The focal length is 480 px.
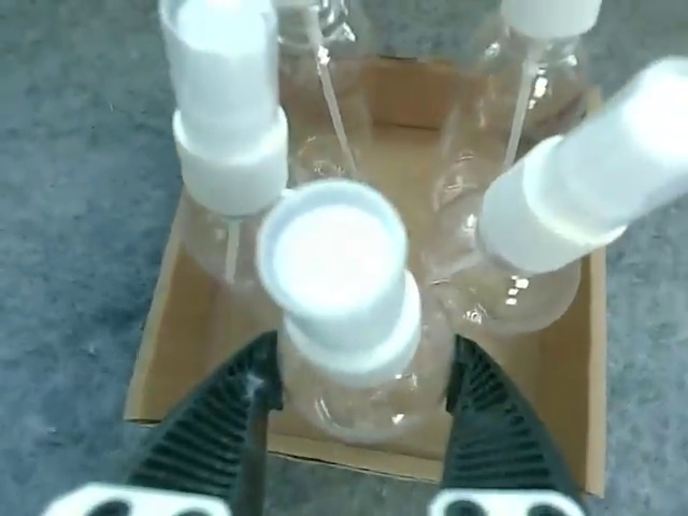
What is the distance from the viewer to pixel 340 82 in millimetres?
150

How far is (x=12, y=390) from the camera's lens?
0.200 m

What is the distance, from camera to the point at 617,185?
0.075 meters

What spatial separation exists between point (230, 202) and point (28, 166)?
0.619ft

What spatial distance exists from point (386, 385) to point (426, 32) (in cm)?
21.1

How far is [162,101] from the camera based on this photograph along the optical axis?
24.3cm

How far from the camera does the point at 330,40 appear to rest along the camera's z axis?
0.136m

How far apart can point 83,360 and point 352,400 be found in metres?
0.151

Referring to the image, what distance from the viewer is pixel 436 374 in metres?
0.108

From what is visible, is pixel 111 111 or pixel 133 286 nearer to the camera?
pixel 133 286

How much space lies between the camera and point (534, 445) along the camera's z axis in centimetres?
8.6

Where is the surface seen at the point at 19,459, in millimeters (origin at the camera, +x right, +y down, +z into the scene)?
(-133, 80, 191)

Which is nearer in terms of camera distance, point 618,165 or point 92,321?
point 618,165

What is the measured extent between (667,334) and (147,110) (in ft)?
0.847

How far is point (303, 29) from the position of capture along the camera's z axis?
13.1 cm

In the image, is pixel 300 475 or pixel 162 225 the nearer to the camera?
pixel 300 475

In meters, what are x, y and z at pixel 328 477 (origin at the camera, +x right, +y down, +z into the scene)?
(-0.011, 0.085, 0.189)

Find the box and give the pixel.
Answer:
[559,376]
